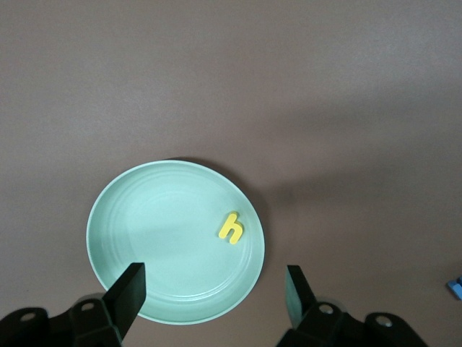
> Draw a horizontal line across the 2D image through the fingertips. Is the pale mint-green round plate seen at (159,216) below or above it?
above
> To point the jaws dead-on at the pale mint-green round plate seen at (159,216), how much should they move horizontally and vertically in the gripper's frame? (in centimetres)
left 7.6 cm, then up 0.1 cm
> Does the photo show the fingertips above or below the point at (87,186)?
below
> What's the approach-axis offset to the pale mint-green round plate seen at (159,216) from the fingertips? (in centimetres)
16.4 cm
